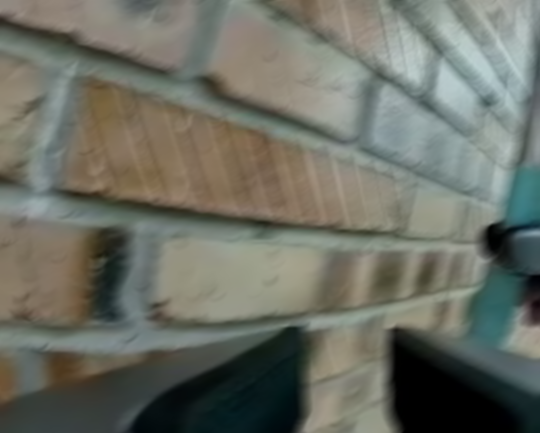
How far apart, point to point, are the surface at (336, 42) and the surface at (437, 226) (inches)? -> 8.5 inches
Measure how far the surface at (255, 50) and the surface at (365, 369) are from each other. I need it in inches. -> 11.1 inches
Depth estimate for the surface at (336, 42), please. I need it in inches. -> 7.1 inches
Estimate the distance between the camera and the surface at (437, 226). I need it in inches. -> 11.5 inches
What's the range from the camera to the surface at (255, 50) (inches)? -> 6.2 inches
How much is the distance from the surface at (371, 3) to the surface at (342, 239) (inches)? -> 7.0 inches
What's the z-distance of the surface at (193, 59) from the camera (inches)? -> 5.6 inches
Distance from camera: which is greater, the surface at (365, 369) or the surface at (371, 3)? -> the surface at (365, 369)
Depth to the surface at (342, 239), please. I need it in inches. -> 8.8 inches
